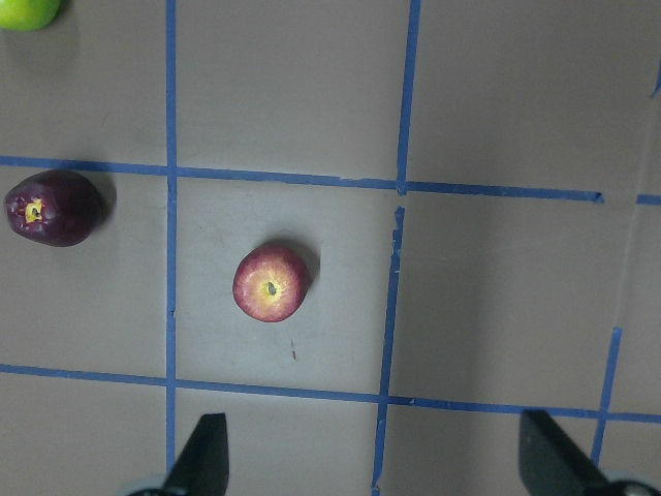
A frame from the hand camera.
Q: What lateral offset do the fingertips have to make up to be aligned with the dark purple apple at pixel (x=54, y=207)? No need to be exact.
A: 28cm left
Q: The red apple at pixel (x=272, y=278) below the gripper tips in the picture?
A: Nope
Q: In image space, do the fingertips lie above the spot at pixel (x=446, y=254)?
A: Nope
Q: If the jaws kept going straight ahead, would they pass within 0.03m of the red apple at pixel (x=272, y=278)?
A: Nope
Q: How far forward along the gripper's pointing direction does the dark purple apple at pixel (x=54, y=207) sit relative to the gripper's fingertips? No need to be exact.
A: About 29cm
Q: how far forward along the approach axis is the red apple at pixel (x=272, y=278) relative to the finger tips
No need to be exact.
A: About 30cm
